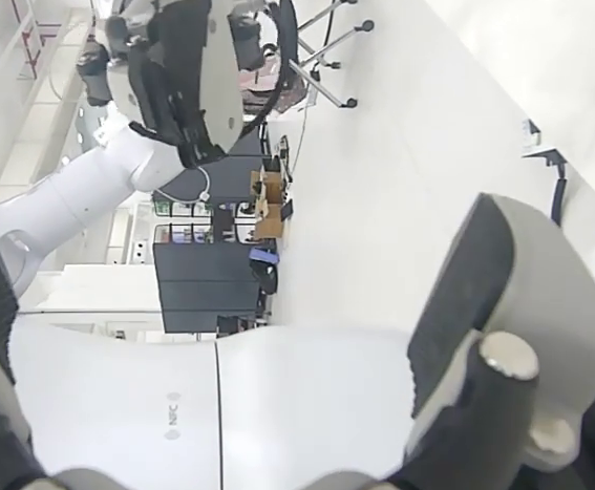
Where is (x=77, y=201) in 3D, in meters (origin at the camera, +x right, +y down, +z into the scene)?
(-0.288, -0.056, 0.566)

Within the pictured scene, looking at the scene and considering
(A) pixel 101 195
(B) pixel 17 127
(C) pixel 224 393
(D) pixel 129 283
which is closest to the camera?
(C) pixel 224 393

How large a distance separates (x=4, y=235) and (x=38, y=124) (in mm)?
6606

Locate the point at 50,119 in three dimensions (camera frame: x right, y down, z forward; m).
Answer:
(-3.545, -1.800, 6.034)

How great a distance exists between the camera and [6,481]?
61mm

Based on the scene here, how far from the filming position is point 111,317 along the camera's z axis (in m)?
5.236

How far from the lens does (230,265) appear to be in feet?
15.665

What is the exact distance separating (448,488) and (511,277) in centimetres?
3.5

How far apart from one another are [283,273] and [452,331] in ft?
15.579

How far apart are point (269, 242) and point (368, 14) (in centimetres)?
267.0

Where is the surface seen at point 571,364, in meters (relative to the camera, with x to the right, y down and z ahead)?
(0.041, 0.018, 0.084)

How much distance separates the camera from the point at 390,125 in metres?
2.339

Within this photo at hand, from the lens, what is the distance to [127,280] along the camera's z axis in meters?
5.466

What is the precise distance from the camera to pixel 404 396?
0.460 m

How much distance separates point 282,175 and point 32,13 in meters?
5.304

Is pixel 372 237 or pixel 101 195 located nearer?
pixel 101 195

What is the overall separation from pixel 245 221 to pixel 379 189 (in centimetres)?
245.2

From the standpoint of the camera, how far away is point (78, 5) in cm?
656.6

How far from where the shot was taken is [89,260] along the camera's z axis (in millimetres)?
5857

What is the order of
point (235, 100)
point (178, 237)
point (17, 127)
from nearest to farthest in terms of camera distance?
point (235, 100), point (178, 237), point (17, 127)

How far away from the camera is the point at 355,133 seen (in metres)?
2.827

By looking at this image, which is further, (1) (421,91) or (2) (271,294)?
(2) (271,294)
